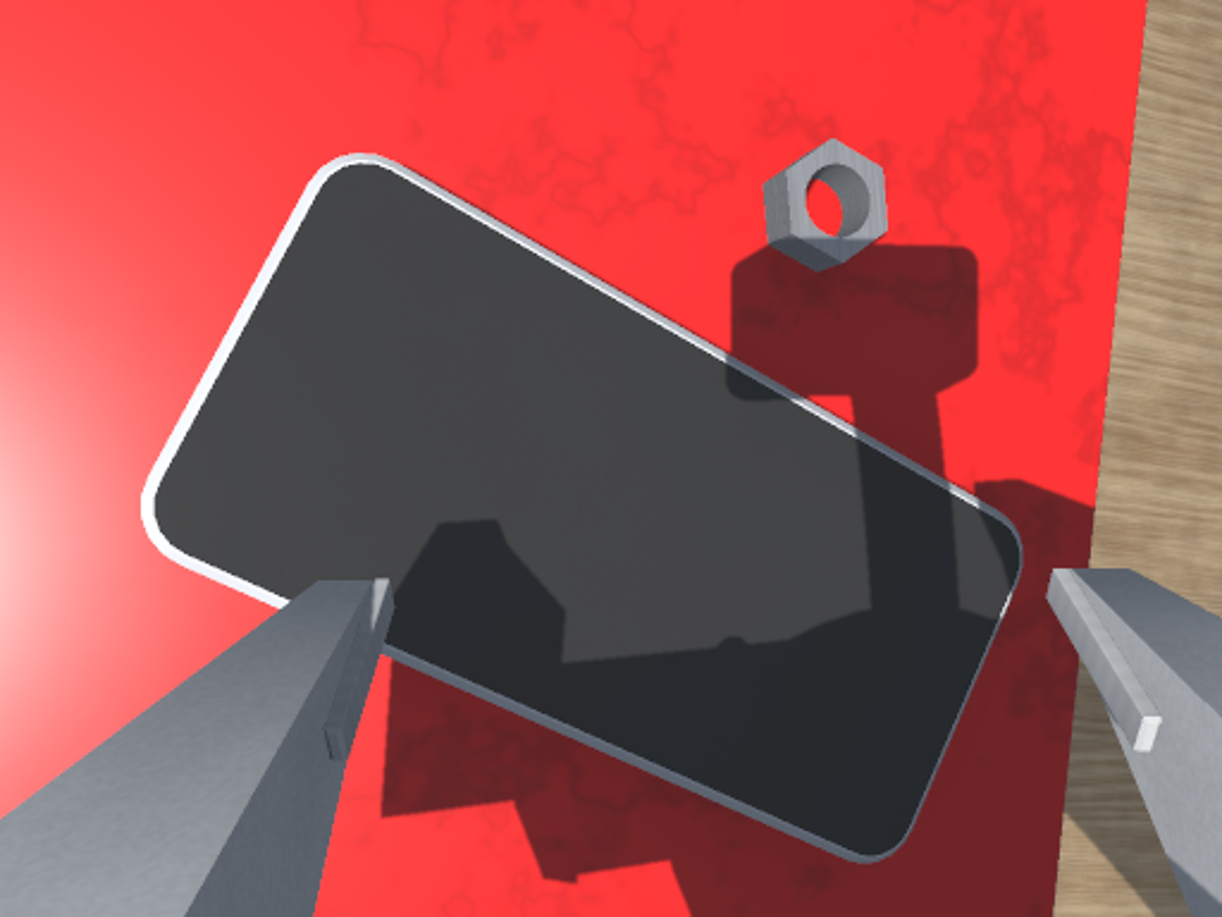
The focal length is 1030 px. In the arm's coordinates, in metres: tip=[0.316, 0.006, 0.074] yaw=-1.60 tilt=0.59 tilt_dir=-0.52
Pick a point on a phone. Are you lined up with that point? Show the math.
Phone: pixel (585, 512)
Spot straight below the gripper: (603, 548)
Offset right in the picture ≈ -0.002 m
Offset up in the picture ≈ 0.007 m
Picture right, in the arm's axes = (cos(yaw), sin(yaw)) = (cos(-1.60), sin(-1.60)) = (-0.029, -1.000)
Picture up, in the arm's axes = (-sin(yaw), cos(yaw)) = (1.000, -0.029)
Move = offset right × picture right + offset up × picture up = -0.002 × (-0.029, -1.000) + 0.007 × (1.000, -0.029) = (0.007, 0.002) m
Goal = tip + move = (0.316, 0.006) + (0.007, 0.002) = (0.323, 0.008) m
Distance to move = √(0.007² + 0.002²) = 0.007 m
Lined up (within 0.02 m)? 0.007 < 0.02, so yes
